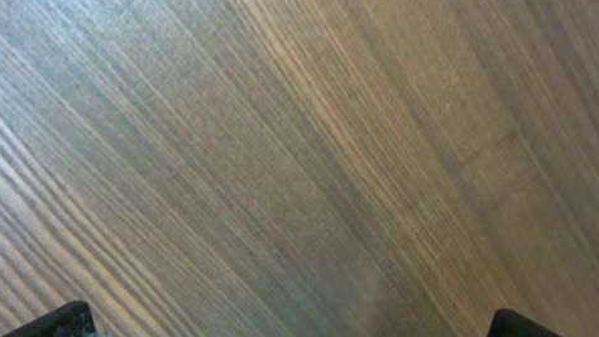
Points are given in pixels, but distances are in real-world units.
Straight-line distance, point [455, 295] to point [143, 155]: 0.21 meters.
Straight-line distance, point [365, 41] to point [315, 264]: 0.13 meters.
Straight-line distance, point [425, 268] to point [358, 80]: 0.12 meters.
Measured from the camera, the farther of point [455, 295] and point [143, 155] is point [455, 295].
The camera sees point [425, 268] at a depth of 0.25 meters.
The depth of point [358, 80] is 0.23 meters.
